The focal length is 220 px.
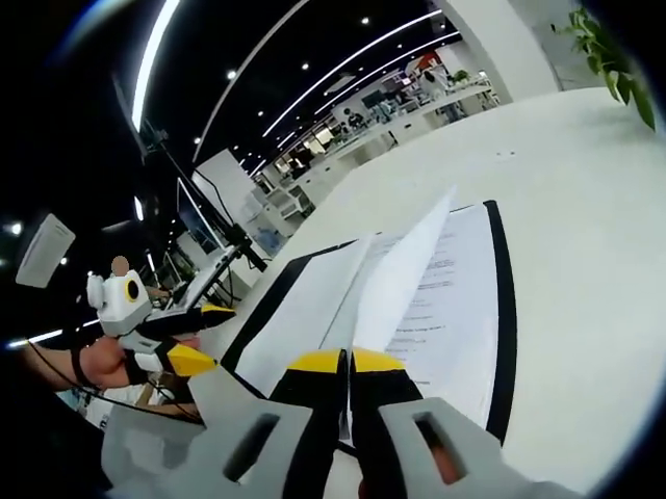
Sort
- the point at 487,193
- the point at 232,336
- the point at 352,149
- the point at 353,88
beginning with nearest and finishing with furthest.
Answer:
1. the point at 487,193
2. the point at 232,336
3. the point at 352,149
4. the point at 353,88

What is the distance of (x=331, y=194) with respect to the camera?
36.78 inches

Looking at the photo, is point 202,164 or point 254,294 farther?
point 202,164

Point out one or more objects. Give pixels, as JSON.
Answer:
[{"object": "page", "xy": [401, 272]}]

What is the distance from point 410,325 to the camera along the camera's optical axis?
18.9cm

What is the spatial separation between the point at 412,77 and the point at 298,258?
5184 millimetres

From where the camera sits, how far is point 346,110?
492.7 cm

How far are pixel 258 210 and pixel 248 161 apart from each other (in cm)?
221.5

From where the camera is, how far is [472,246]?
21.2cm

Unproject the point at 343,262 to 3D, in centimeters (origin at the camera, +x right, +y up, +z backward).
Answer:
(0.4, -1.3, -37.2)

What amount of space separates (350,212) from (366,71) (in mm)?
6508

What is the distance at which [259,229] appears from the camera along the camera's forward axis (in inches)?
164.12

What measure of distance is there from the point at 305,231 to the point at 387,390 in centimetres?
67.9

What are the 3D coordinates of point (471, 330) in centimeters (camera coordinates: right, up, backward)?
(10.2, -5.9, -14.4)

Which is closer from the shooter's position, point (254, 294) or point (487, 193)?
point (487, 193)

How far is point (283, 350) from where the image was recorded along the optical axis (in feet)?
0.92

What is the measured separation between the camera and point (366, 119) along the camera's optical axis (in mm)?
4968

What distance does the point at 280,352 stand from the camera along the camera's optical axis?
0.920 feet
